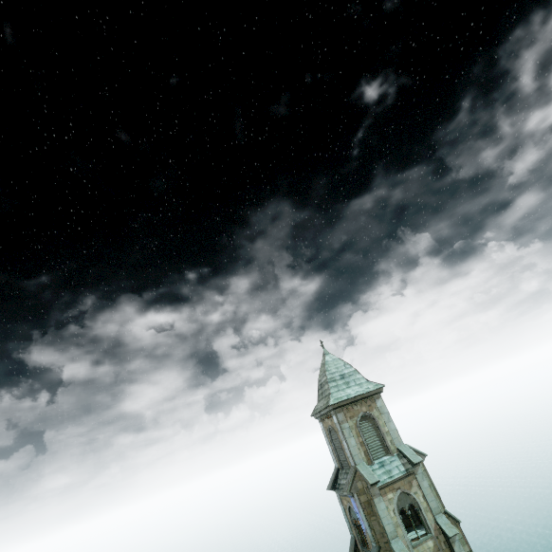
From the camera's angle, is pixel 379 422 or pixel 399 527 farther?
pixel 379 422

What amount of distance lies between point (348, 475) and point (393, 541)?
4.78 metres

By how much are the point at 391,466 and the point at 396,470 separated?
0.52m

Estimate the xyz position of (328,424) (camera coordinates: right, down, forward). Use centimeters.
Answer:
(496, 1514, 2708)

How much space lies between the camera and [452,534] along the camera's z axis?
66.2ft

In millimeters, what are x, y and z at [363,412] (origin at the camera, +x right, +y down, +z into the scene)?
(7780, 13238, 25652)

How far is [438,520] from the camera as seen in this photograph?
2107 centimetres

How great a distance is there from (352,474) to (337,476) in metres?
4.23

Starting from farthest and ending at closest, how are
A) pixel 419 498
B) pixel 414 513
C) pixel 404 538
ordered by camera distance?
pixel 414 513
pixel 419 498
pixel 404 538

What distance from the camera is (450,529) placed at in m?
20.5

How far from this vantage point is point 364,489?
22.3 m

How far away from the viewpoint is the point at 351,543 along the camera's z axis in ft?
77.4

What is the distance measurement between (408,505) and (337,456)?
6.55m

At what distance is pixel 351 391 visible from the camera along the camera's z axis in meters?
26.6

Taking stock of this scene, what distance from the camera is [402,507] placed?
21332 mm

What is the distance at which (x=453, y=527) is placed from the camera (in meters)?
20.5

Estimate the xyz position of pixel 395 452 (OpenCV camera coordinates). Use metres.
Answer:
(10.13, 16.05, 24.17)

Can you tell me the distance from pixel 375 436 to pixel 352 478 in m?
3.91

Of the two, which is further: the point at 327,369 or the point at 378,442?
the point at 327,369

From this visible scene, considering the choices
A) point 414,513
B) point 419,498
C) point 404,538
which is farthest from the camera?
point 414,513

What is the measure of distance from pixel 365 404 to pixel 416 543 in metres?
9.79

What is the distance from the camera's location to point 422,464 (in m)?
24.0

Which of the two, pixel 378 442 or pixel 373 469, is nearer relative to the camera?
pixel 373 469
